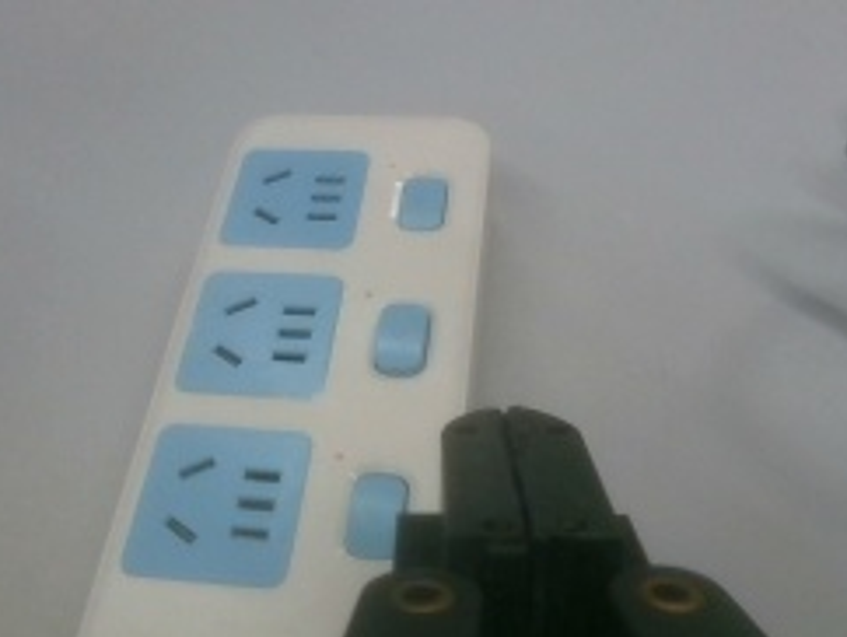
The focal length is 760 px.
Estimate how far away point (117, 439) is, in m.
0.200
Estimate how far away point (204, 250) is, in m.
0.190
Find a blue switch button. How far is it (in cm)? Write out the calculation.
Location: (379, 498)
Edges: (364, 558), (385, 473)
Size in the image = sqrt((385 - 364)**2 + (558 - 473)**2) = 88 px
Physical size ~ 1.8 cm
Distance from the camera = focal length * physical size / size in the image = 760 * 1.8 / 88 = 15.5 cm
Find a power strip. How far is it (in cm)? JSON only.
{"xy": [309, 390], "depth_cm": 16.9}
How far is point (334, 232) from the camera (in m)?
0.191
